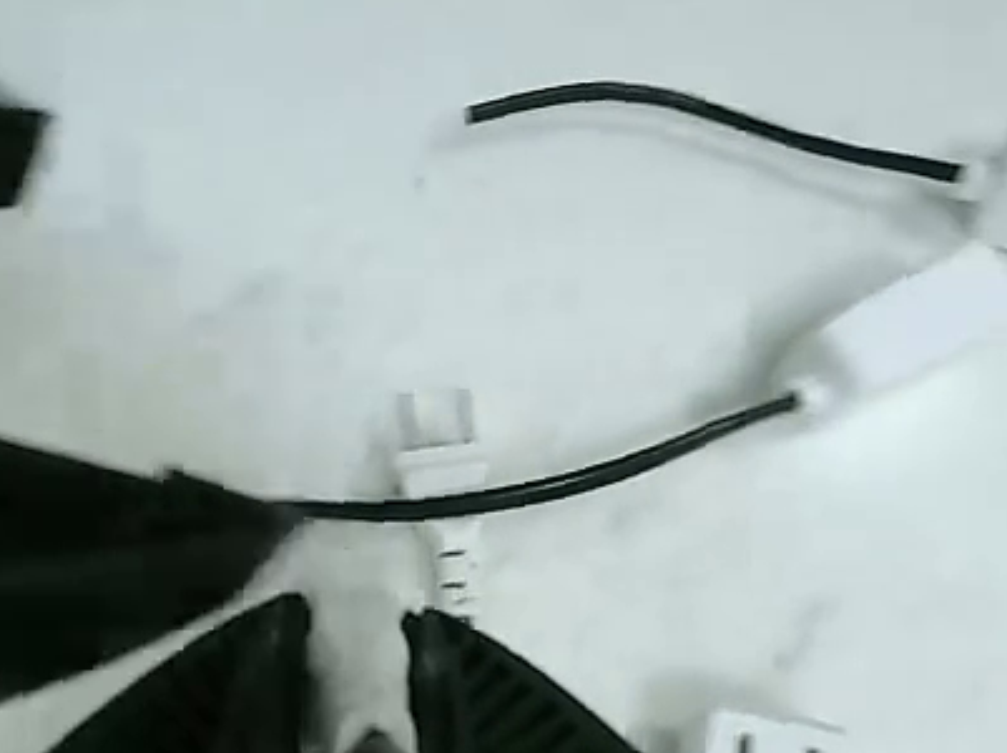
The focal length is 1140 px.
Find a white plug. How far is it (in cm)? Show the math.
Pixel: (927, 317)
Endpoints: (873, 294), (917, 375)
Apparent size = sqrt((917 - 873)^2 + (375 - 294)^2) = 92 px
True size ≈ 2.2 cm
Distance from the camera = focal length * true size / apparent size = 1140 * 2.2 / 92 = 27.3 cm
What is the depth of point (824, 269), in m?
0.290
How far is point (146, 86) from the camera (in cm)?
33.3
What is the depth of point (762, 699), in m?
0.234
